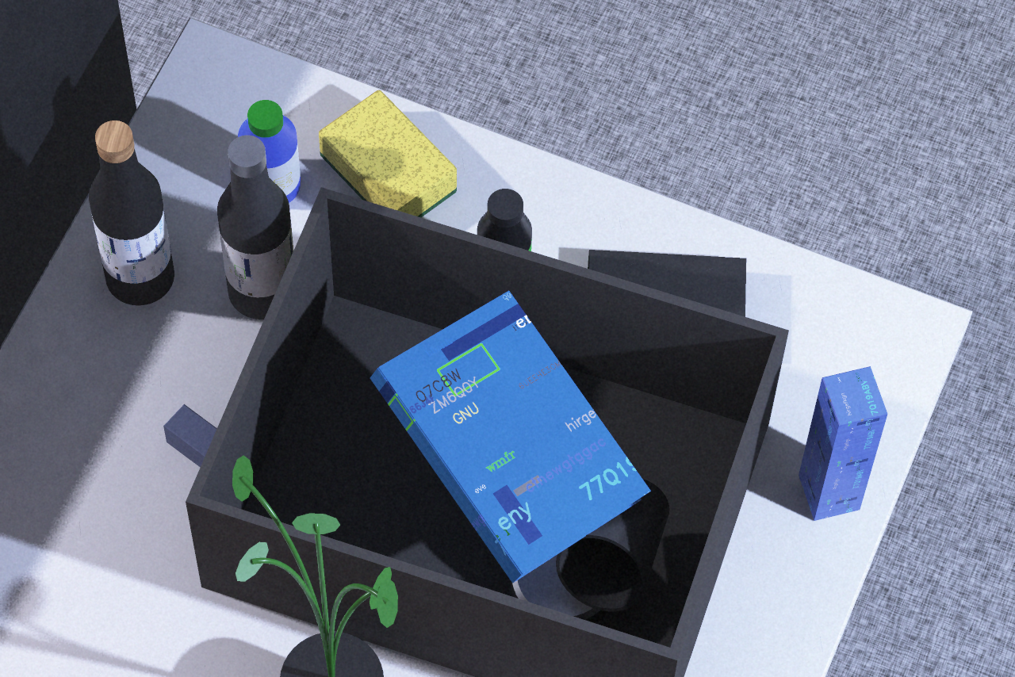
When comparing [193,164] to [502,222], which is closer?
[502,222]

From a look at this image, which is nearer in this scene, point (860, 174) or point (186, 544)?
point (186, 544)

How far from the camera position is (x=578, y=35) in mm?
3788

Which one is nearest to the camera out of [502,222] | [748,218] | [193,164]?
[502,222]

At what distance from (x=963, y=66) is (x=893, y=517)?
24.76 inches

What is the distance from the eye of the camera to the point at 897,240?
3.659 m

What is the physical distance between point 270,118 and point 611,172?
1.170m

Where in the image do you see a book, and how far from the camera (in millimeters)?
(510, 435), 2383 millimeters

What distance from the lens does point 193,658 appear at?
8.097ft

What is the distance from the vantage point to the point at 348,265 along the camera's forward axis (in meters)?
2.566

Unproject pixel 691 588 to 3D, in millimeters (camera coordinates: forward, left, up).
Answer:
(2320, -141, -192)

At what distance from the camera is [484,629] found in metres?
2.369

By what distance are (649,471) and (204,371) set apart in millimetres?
390

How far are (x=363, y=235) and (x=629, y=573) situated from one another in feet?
1.168

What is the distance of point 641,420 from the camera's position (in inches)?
101.24

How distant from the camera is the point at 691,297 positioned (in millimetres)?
2602

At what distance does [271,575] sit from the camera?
95.28 inches

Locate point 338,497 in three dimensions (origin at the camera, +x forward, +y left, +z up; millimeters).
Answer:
(2534, 142, -133)
